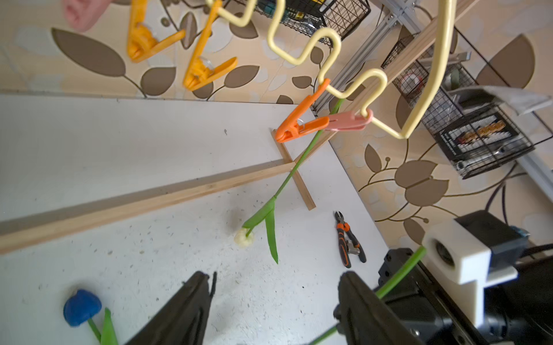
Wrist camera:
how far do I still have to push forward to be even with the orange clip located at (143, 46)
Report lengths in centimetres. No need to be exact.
13 centimetres
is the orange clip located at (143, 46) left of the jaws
Yes
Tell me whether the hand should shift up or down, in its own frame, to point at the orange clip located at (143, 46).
Up
